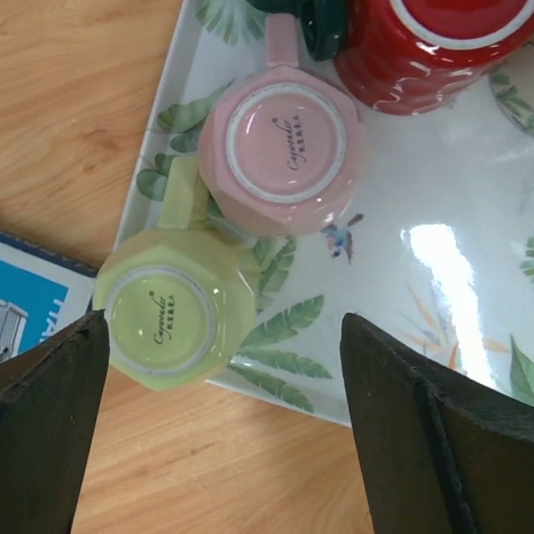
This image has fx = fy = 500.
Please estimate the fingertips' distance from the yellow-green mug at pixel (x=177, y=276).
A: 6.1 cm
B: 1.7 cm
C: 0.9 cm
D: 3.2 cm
A: 6.1 cm

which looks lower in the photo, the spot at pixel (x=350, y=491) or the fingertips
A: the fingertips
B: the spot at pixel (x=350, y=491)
B: the spot at pixel (x=350, y=491)

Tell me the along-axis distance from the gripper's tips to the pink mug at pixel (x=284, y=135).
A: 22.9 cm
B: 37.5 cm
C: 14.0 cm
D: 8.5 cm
D: 8.5 cm

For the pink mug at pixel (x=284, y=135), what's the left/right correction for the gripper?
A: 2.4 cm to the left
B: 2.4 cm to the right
B: 2.4 cm to the right

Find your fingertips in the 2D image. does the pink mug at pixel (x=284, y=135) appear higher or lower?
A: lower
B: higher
B: higher

